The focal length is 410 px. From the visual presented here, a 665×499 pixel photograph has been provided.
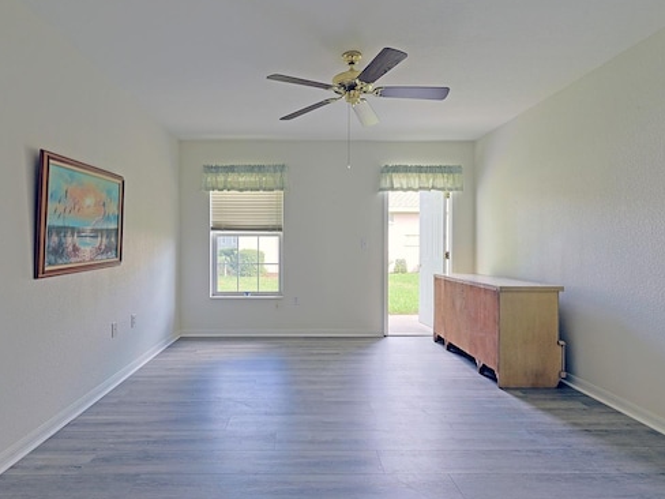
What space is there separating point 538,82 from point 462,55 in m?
0.97

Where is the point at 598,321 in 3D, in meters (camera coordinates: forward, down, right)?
(3.28, 0.54, 1.98)

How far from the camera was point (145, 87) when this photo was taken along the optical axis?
3.35 metres

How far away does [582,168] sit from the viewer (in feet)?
11.4

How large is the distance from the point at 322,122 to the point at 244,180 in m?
1.32

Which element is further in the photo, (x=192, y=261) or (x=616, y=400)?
(x=192, y=261)

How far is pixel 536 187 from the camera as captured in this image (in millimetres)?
4116

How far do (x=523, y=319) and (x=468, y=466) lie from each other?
1645 mm

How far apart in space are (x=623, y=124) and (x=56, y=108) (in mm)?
3787

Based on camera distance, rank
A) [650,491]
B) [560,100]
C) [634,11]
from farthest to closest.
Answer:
[560,100] > [634,11] > [650,491]

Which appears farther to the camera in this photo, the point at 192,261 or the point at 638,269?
the point at 192,261

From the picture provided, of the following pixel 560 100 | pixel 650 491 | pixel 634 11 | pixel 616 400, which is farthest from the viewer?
pixel 560 100

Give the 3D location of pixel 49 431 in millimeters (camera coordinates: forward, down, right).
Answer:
(2414, 1120, -1743)

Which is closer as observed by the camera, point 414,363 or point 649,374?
point 649,374

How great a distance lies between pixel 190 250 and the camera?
16.9 feet

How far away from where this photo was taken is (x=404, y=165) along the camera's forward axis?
5321 millimetres

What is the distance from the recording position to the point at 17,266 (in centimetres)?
213

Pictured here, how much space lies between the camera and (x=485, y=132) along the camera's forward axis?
5.07 m

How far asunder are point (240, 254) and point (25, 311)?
10.3 ft

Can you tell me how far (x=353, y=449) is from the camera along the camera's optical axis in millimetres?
2394

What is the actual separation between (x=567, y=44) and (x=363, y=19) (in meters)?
1.43

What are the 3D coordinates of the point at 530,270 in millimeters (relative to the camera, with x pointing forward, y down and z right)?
(4185, 205, 1904)

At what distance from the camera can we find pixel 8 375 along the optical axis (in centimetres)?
206
